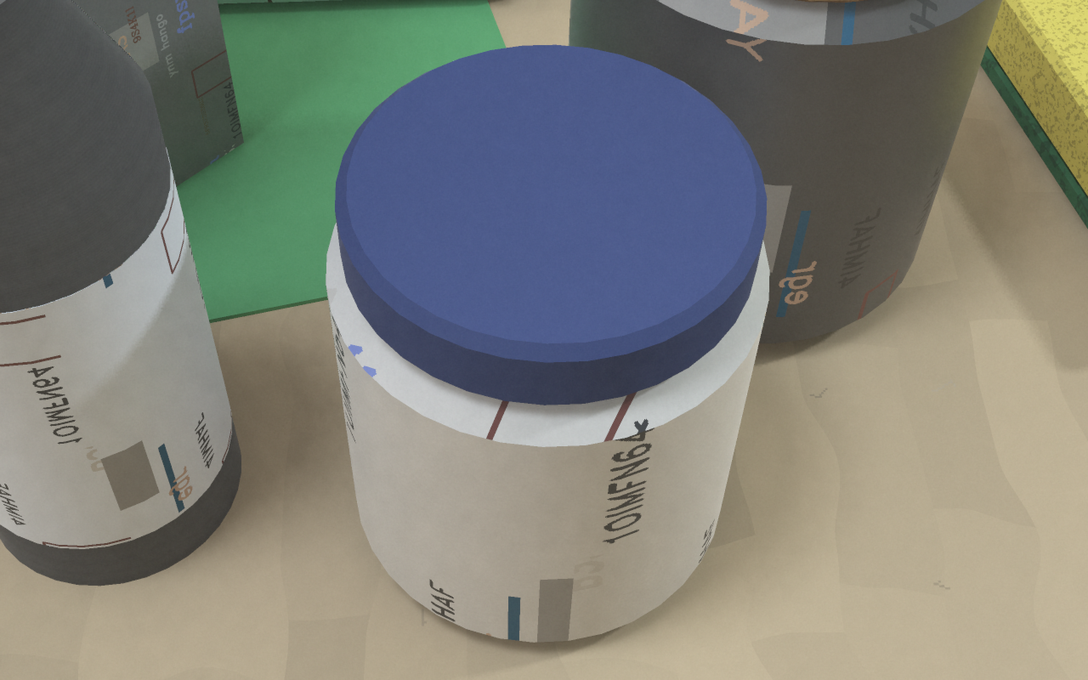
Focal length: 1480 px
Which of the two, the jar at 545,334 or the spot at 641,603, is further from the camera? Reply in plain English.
Given the jar at 545,334 and the spot at 641,603, the farther one from the lens is the spot at 641,603.
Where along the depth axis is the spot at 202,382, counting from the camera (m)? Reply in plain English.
Relative to the camera, the spot at 202,382 sits at a depth of 0.28 m.
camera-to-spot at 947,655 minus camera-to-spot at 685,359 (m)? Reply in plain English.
Relative to the spot at 685,359, the spot at 947,655 is further back by 0.06 m.
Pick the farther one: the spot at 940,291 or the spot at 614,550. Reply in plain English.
Of the spot at 940,291 and the spot at 614,550, the more distant from the viewpoint is the spot at 940,291.
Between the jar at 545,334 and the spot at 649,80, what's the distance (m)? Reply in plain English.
The vector from the jar at 545,334 to the spot at 649,80 has a length of 0.06 m.
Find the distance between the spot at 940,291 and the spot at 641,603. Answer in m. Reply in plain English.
Going straight from the spot at 940,291 to the spot at 641,603 covers 0.12 m.
